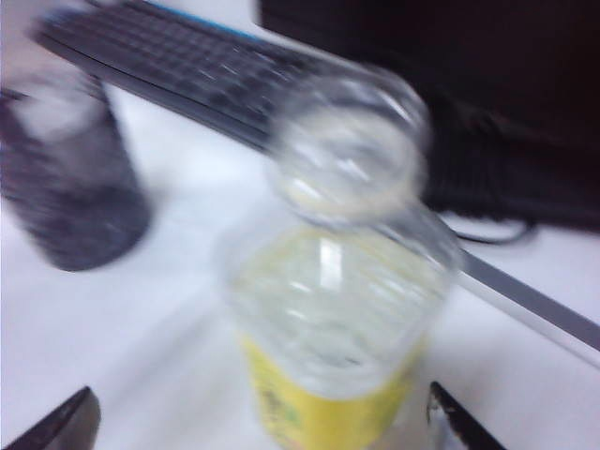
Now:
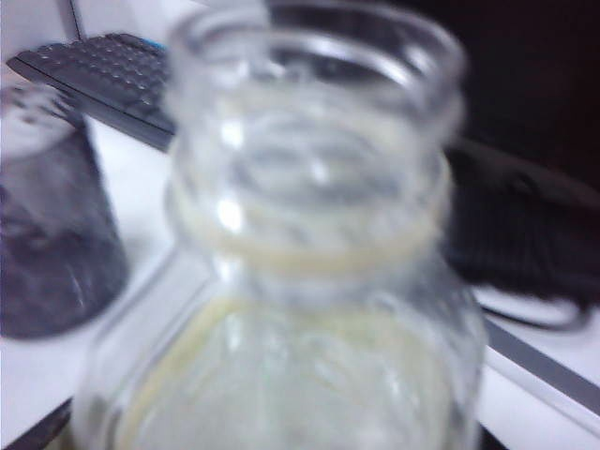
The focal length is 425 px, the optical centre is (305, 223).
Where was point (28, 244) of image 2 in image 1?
[73, 196]
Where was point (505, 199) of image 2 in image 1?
[470, 137]
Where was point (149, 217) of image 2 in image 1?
[166, 170]
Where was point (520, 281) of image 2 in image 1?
[475, 207]
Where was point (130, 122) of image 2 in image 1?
[142, 85]
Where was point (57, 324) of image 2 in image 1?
[102, 258]
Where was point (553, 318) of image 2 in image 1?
[504, 236]
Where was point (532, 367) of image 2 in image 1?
[480, 276]
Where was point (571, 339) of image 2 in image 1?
[518, 254]
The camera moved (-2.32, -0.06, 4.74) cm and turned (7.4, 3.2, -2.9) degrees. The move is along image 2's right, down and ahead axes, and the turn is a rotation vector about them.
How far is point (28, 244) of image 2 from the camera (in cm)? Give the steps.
Match in image 1: (73, 196)
Lens distortion: small
With the camera's turn undone = (73, 196) rotated by (-7.4, -3.2, 2.9) degrees = (42, 238)
Parallax in x = 42 - 28 = 14 px
Pixels from centre = 42 - 305 = -263 px
Depth = (focal length * move right - pixels from centre * move ahead) / parallax = (425 * (-2.32) - (-263) * 4.74) / 14 = (-986 - (-1246.62)) / 14 = 260.62 / 14 = 18.6 cm
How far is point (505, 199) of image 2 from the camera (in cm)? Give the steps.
Match in image 1: (470, 137)
Lens distortion: small
With the camera's turn undone = (470, 137) rotated by (-7.4, -3.2, 2.9) degrees = (443, 202)
Parallax in x = 443 - 505 = -62 px
Pixels from centre = 443 - 305 = 138 px
Depth = (focal length * move right - pixels from centre * move ahead) / parallax = (425 * (-2.32) - 138 * 4.74) / (-62) = (-986 - 654.12) / (-62) = -1640.12 / (-62) = 26.5 cm
